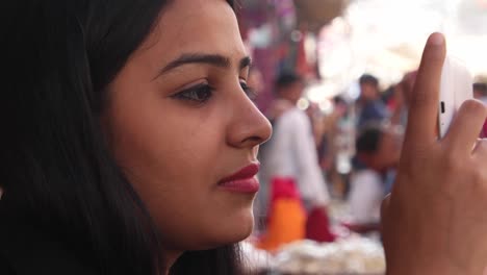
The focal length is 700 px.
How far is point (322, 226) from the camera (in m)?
4.684
